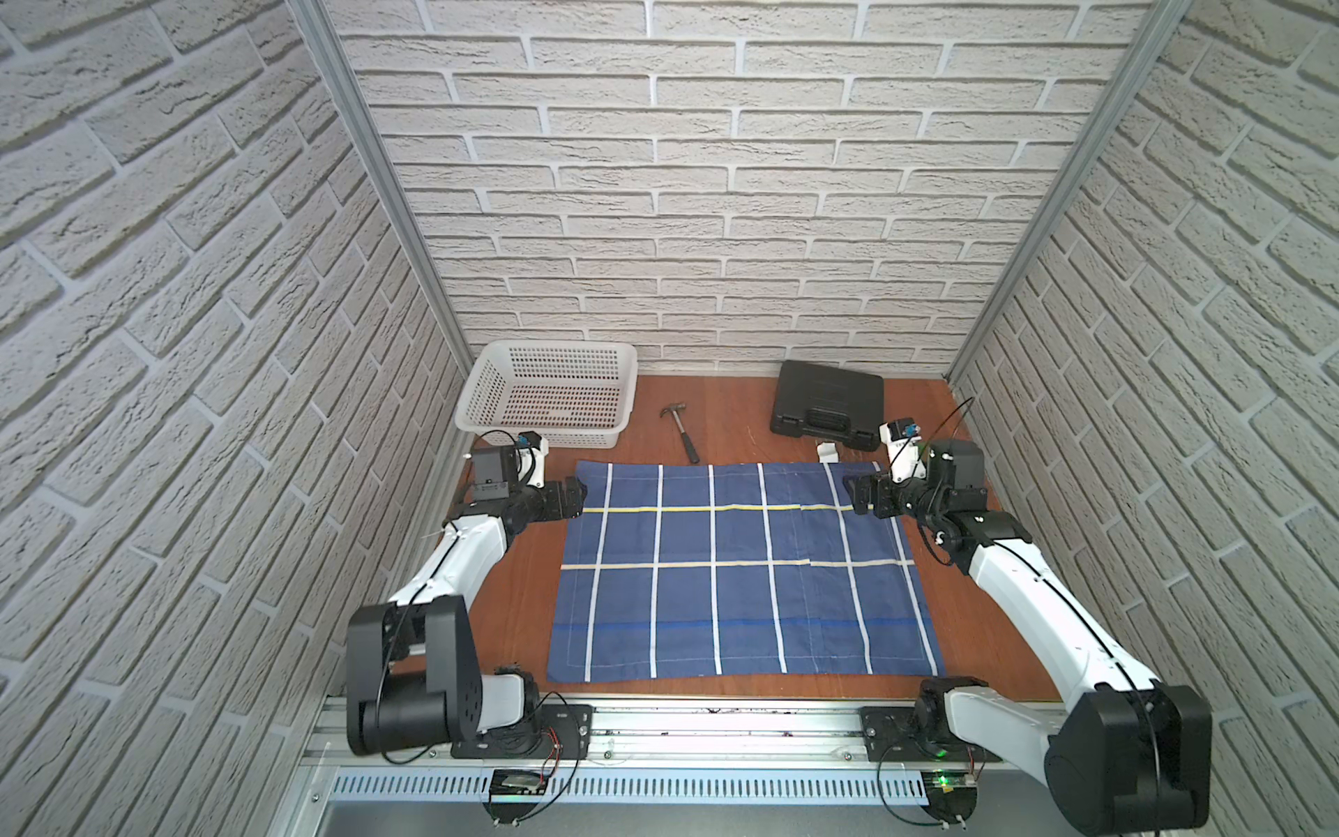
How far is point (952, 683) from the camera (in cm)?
66.7
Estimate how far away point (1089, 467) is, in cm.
84.5
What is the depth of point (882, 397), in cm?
112.1
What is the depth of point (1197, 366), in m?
0.67
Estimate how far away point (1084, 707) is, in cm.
41.2
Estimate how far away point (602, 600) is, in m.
0.90
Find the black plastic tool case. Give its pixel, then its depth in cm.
(816, 402), 112.2 cm
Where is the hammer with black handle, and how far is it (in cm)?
(675, 409), 115.0 cm
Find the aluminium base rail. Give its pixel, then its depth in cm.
(738, 743), 75.3 cm
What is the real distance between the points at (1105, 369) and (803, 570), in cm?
59.3
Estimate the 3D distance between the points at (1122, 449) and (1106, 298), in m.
0.24
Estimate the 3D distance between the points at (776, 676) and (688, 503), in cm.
34.6
